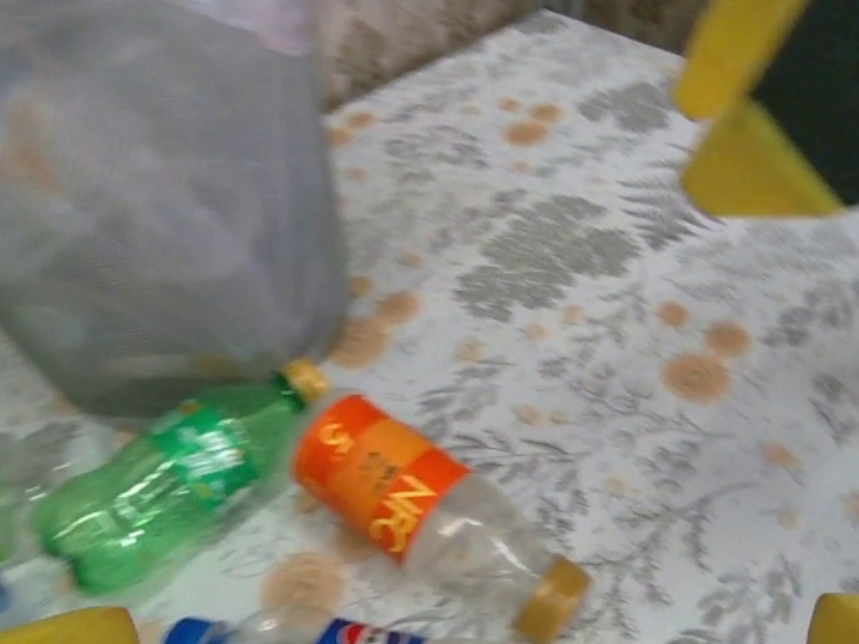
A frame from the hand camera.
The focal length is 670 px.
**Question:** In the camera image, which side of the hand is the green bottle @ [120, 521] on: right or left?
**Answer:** left

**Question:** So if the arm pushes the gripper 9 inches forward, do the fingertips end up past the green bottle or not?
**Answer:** yes

